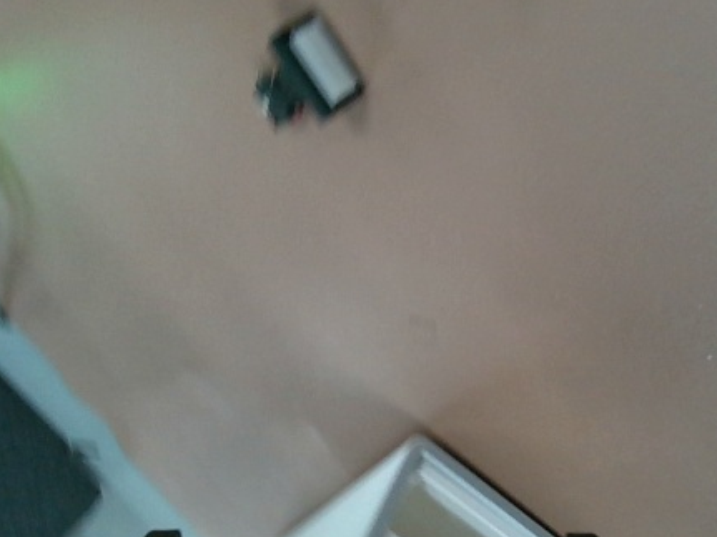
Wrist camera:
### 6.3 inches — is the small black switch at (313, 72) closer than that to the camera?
Nope

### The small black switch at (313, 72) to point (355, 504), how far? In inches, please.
Roughly 13.2 inches.

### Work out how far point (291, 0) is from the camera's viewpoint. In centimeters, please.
36.5 centimeters.

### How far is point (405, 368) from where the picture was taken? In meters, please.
Maybe 0.480 meters.

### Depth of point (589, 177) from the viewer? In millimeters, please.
The depth is 334 millimeters.

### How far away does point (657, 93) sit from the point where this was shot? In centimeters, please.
29.7 centimeters, roughly.

